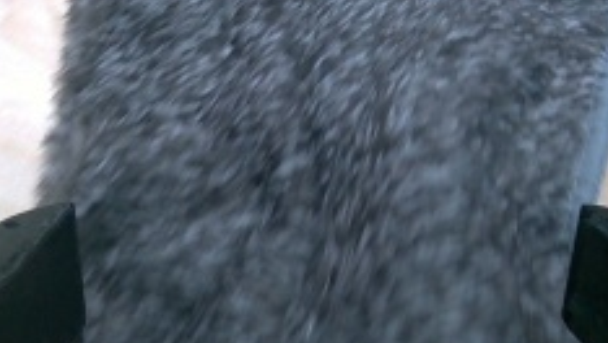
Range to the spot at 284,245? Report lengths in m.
0.103 m
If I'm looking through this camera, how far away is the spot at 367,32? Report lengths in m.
0.127 m
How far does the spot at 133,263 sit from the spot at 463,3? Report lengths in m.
0.090 m
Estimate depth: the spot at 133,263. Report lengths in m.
0.101 m
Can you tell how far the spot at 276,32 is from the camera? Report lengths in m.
0.128 m
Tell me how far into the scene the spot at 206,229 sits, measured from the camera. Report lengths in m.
0.104 m
